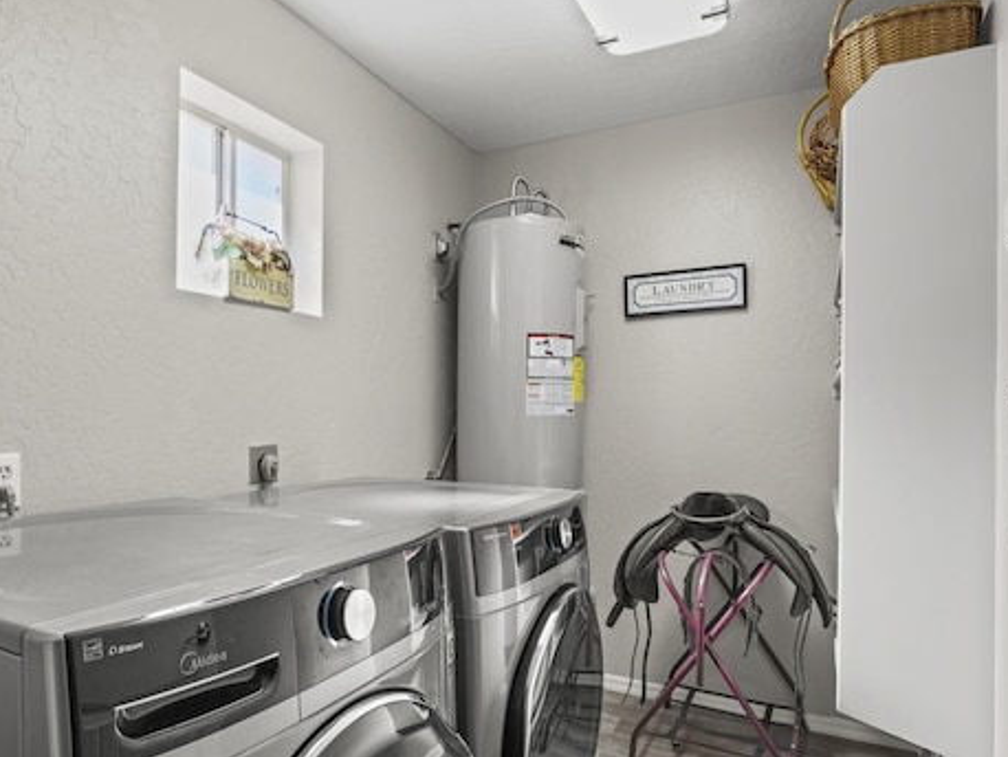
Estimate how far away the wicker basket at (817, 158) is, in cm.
219.1
